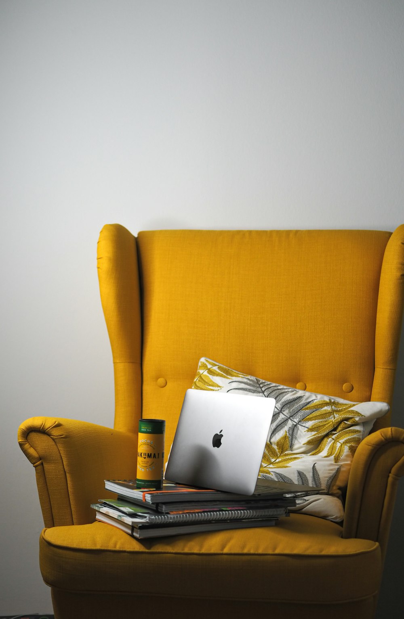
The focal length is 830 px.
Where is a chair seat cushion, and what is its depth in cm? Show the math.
Location: (215, 563)
Edges: (42, 558), (379, 565)
Apparent span = sqrt((379 - 42)^2 + (565 - 558)^2) = 337 px
Real span: about 61.1 cm
Distance from the camera = focal length * real span / apparent span = 830 * 61.1 / 337 = 150.5 cm
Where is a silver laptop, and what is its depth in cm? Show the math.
Location: (220, 440)
Edges: (186, 483), (256, 396)
Apparent span = sqrt((256 - 186)^2 + (483 - 396)^2) = 112 px
Real span: about 21.6 cm
Distance from the camera = focal length * real span / apparent span = 830 * 21.6 / 112 = 160.1 cm
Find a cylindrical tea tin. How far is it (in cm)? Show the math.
Location: (150, 453)
Edges: (148, 487), (152, 419)
Apparent span = sqrt((152 - 148)^2 + (487 - 419)^2) = 68 px
Real span: about 13.0 cm
Distance from the camera = focal length * real span / apparent span = 830 * 13.0 / 68 = 158.7 cm
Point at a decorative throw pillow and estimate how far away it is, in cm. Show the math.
Location: (301, 433)
Edges: (205, 357), (348, 472)
Apparent span = sqrt((348 - 205)^2 + (472 - 357)^2) = 184 px
Real span: about 42.1 cm
Distance from the camera = focal length * real span / apparent span = 830 * 42.1 / 184 = 189.9 cm
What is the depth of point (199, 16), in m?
2.555
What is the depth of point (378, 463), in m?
1.633
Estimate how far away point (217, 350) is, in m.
2.216
